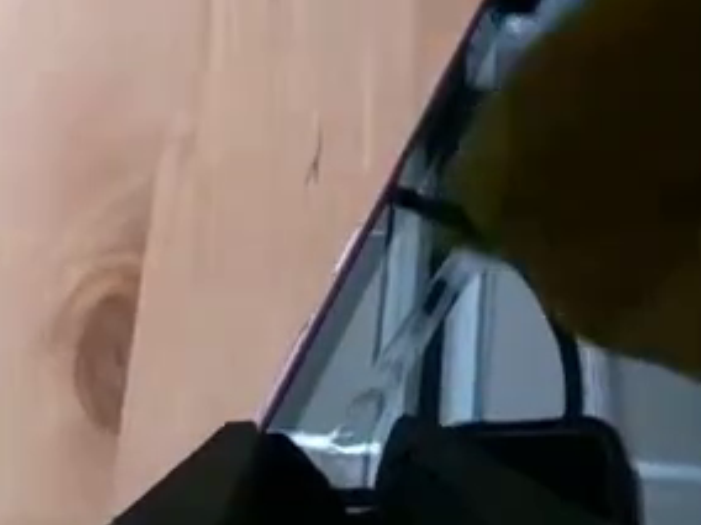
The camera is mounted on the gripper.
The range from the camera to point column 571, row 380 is 4.2in.
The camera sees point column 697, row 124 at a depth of 4.4in.
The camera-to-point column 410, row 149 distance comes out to 4.7in.
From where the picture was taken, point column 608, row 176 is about 4.4in away.
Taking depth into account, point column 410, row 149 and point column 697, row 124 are 1.5in apart.
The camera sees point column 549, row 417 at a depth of 4.2in.
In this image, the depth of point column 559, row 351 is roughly 4.3in.
